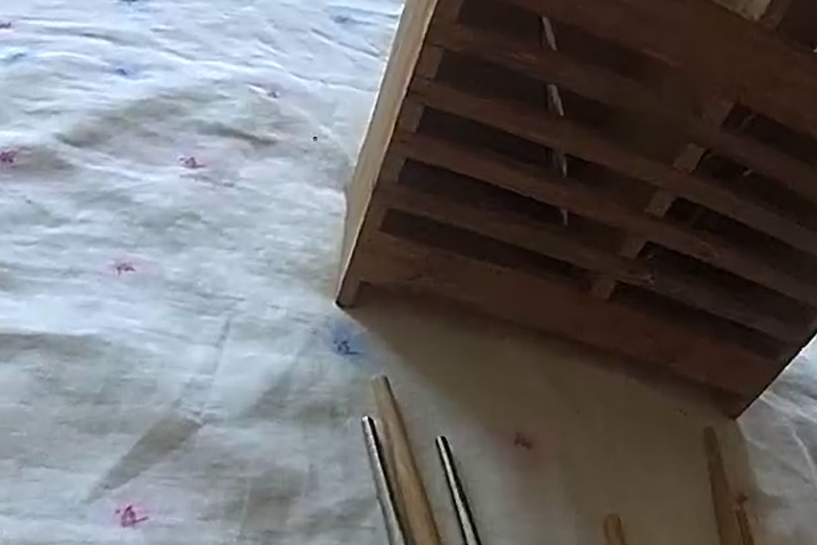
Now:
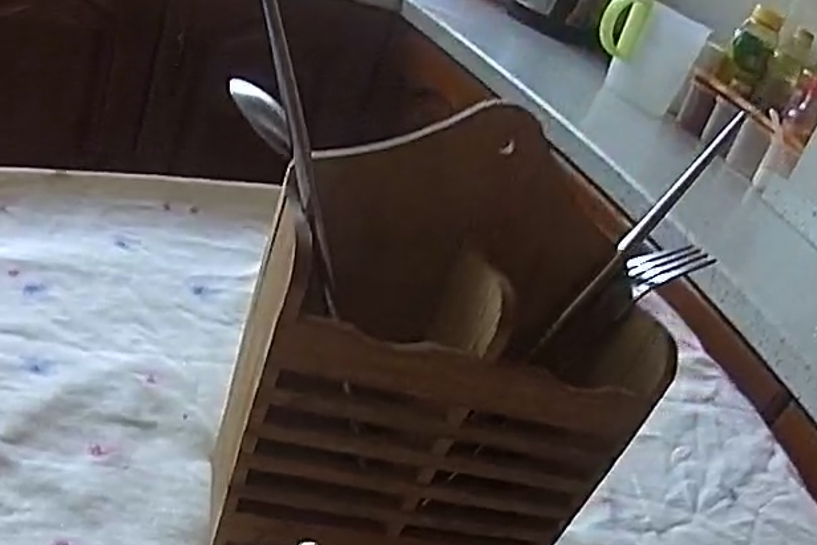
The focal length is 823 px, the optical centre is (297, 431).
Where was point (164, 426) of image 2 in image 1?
[286, 145]
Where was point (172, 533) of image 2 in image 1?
[284, 268]
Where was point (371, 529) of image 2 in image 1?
[570, 283]
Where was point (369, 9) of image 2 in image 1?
out of view
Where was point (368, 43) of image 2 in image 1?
out of view
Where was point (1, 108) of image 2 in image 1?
out of view
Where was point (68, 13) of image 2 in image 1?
out of view
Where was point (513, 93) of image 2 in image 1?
out of view
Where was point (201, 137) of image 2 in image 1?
out of view
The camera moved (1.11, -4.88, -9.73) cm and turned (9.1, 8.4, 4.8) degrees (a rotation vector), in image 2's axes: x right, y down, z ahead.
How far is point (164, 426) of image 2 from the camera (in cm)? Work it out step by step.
In image 1: (286, 145)
Lens distortion: too large to triangulate
Estimated depth ≈ 37.0 cm
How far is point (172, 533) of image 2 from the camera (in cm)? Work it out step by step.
In image 1: (284, 268)
Lens distortion: small
Corrected for the turn = (284, 268) rotated by (-9.1, -8.4, -4.8) degrees = (155, 406)
Parallax in y = 406 − 533 = -127 px
Pixels from centre = 406 − 431 = -25 px
Depth = (focal length × move down − pixels from centre × move ahead) ÷ parallax = (823 × (-4.88) − (-25) × (-9.73)) ÷ (-127) = (-4016.24 − 243.25) ÷ (-127) = -4259.49 ÷ (-127) = 33.5 cm
